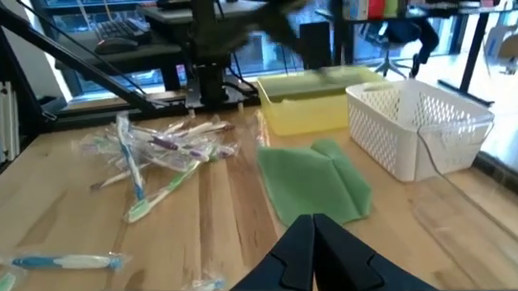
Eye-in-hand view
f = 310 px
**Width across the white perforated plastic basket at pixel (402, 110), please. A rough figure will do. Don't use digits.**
Twenty centimetres.

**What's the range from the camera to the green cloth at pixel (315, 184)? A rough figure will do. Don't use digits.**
Forty-two centimetres.

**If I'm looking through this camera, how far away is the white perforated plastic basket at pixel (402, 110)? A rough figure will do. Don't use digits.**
Fifty-eight centimetres.

